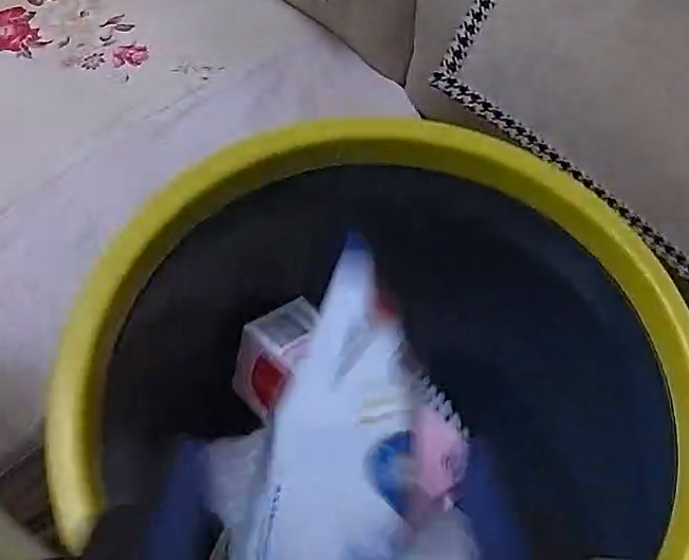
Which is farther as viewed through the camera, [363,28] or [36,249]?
[363,28]

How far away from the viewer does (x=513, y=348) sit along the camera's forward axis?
307 mm

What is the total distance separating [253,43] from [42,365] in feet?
1.838

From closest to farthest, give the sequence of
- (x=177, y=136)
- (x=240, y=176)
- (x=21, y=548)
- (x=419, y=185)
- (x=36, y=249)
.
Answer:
(x=21, y=548)
(x=240, y=176)
(x=419, y=185)
(x=36, y=249)
(x=177, y=136)

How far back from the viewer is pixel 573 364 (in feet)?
0.912

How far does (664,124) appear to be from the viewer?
24.39 inches

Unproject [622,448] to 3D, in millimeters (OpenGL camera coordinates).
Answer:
(117, -70, -249)

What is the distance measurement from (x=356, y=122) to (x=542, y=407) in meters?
0.164

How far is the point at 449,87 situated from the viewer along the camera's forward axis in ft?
2.455

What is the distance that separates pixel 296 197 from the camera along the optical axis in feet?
0.835

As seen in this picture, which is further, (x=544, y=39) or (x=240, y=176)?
(x=544, y=39)

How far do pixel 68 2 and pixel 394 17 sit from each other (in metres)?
0.555

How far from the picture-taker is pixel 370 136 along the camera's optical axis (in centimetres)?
24.7

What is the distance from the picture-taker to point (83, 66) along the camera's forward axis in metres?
0.875

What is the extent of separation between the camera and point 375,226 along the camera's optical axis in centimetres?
28.0

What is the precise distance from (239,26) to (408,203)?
78.4 cm

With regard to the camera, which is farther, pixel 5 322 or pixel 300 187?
pixel 5 322

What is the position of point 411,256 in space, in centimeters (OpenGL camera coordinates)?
(3.0, 1.1, -29.4)

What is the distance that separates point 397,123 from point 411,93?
25.57 inches

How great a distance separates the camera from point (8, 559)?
156mm

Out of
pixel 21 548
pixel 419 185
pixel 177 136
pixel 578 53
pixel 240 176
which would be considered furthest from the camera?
pixel 177 136

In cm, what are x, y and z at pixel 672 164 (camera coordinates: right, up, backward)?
(34.6, 12.3, -61.8)

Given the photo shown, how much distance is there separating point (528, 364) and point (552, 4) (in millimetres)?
515
